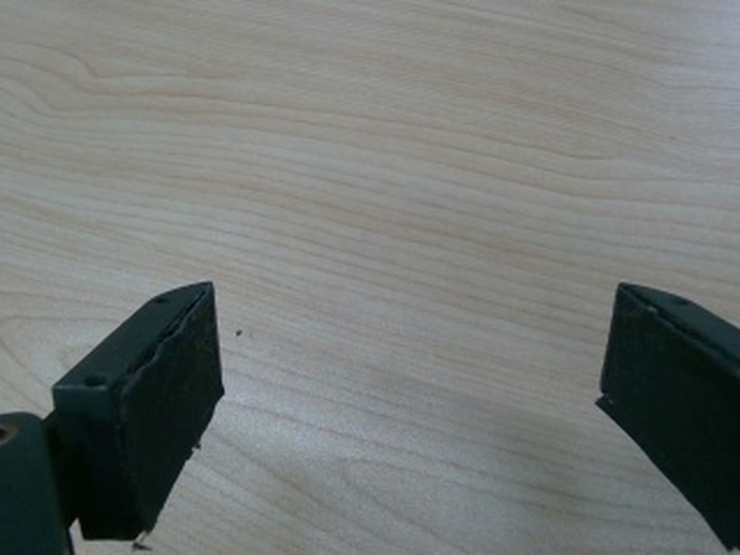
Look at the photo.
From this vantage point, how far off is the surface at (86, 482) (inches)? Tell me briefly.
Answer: The depth is 2.6 inches.
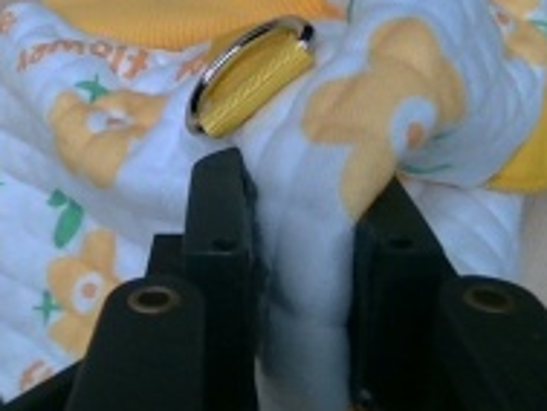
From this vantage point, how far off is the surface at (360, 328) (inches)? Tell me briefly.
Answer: The depth is 3.3 inches.
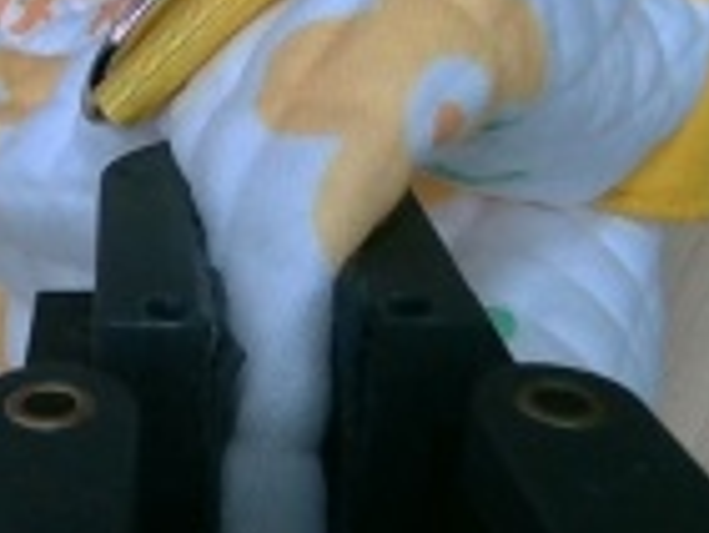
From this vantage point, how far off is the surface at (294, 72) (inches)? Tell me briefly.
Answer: The depth is 3.5 inches.
